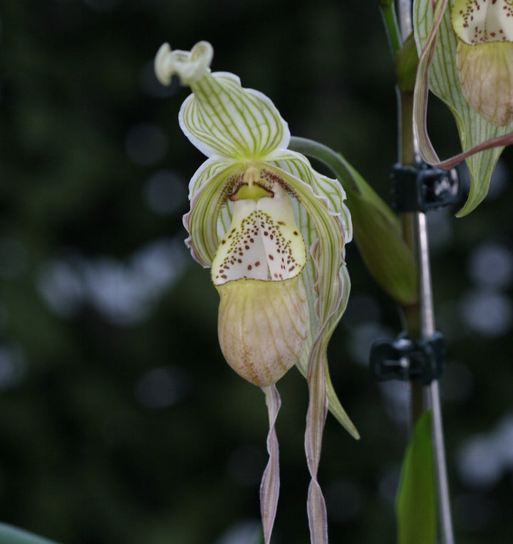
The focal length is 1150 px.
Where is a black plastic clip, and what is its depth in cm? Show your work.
Pixel: (408, 358)
Endpoints: (370, 361), (443, 356)
Span in pixels = √((443 - 370)² + (361 - 356)²) = 73 px
Actual span ≈ 2.5 cm
Distance = focal length × actual span / span in pixels = 1150 × 2.5 / 73 = 39.4 cm
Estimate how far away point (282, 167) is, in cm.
38.5
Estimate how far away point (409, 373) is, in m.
0.392
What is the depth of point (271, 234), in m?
0.389
